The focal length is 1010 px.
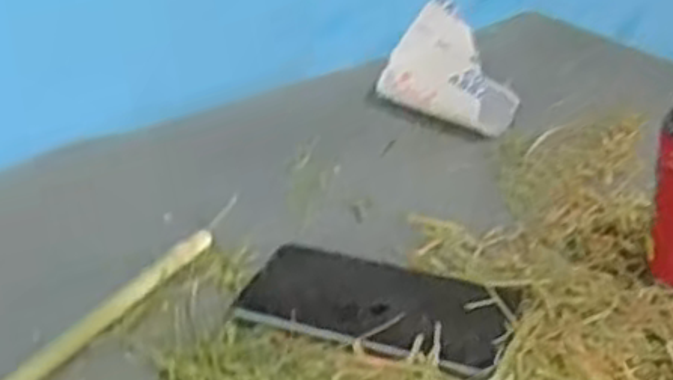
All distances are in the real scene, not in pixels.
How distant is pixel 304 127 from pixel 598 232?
260mm

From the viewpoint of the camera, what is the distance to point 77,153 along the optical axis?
2.866 ft

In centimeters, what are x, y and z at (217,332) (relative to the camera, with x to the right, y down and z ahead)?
(-6.8, 8.2, 58.3)

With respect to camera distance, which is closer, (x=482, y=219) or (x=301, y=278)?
(x=301, y=278)

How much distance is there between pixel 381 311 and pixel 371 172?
175mm

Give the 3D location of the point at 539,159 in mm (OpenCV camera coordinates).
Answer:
(150, -23, 738)

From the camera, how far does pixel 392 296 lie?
1.936 ft

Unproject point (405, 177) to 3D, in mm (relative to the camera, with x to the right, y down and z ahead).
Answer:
(50, -9, 731)

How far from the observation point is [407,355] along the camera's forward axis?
1.808 ft

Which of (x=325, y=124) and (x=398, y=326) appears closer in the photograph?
(x=398, y=326)

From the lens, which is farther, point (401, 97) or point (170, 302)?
point (401, 97)

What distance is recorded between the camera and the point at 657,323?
0.565 metres

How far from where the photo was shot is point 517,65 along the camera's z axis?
878mm

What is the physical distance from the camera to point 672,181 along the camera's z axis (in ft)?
1.864

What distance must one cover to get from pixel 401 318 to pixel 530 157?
0.224 meters

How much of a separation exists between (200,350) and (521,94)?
38.3 cm

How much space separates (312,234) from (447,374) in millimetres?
159

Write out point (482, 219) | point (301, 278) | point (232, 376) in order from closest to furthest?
point (232, 376) → point (301, 278) → point (482, 219)

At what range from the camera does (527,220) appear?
670mm

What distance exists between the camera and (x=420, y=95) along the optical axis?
0.794m

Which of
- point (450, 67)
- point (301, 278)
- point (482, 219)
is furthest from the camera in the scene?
point (450, 67)

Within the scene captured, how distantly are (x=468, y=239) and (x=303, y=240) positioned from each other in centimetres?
10.8

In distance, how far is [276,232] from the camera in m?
0.660
